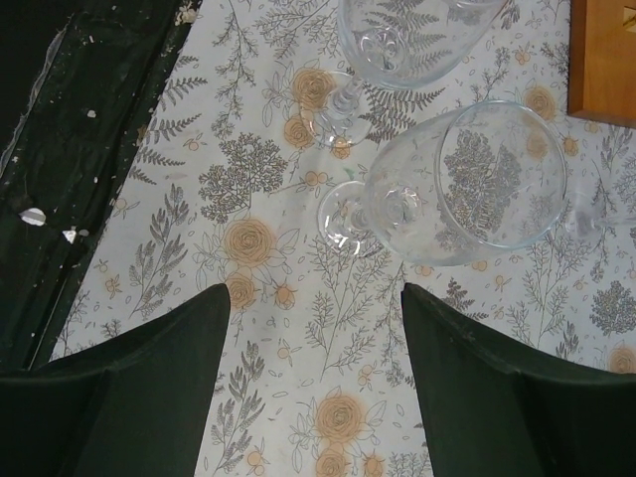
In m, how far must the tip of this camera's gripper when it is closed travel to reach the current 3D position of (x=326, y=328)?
0.199

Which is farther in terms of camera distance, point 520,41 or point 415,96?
point 520,41

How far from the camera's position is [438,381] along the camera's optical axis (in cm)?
10.5

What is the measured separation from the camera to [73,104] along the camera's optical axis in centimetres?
30.4

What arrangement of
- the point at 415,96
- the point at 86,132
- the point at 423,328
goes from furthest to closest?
the point at 415,96
the point at 86,132
the point at 423,328

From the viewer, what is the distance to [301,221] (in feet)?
1.111

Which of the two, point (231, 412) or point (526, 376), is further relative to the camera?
point (231, 412)

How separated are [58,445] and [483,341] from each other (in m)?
0.083

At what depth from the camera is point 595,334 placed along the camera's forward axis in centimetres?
40.4

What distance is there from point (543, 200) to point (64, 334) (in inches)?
12.94

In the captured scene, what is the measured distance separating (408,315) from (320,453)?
0.823 ft

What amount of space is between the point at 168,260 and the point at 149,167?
0.077m

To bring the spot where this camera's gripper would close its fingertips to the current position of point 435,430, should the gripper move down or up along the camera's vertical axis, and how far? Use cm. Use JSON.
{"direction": "down", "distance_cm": 3.4}

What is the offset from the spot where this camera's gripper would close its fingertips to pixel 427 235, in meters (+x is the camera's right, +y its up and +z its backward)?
(0.050, 0.023, -0.024)

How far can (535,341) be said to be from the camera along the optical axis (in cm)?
38.7

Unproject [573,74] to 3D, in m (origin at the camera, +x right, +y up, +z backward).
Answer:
(0.265, 0.175, -0.401)

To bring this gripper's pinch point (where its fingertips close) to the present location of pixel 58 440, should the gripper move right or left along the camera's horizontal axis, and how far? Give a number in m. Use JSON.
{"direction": "left", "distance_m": 0.037}

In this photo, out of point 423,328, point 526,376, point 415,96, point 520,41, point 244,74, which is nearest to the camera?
point 526,376

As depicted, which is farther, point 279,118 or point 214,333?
point 279,118

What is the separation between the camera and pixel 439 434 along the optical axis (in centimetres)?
10.5

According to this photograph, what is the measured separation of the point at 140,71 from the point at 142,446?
0.321 m

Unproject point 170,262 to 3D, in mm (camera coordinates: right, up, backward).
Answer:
(-119, -16, -313)

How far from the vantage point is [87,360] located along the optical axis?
7.6cm

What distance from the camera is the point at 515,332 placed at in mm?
382

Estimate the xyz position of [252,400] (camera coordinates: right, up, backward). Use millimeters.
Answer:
(-54, -131, -323)

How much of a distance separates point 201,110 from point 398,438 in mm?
335

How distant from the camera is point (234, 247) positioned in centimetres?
32.5
